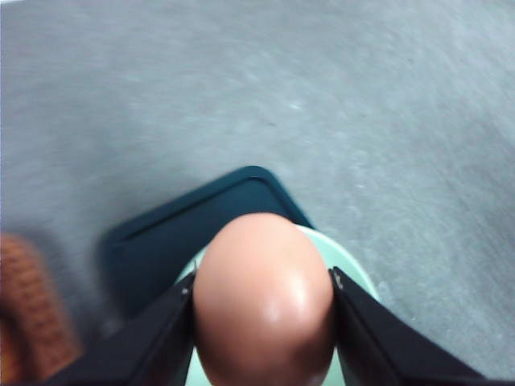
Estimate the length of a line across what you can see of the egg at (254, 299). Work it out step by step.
Real span ≈ 4.0 cm
Edges: (193, 299), (332, 299)
Span in pixels = 332 − 193 = 139 px
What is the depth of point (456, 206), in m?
0.376
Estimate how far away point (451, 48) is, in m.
0.515
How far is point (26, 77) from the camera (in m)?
0.369
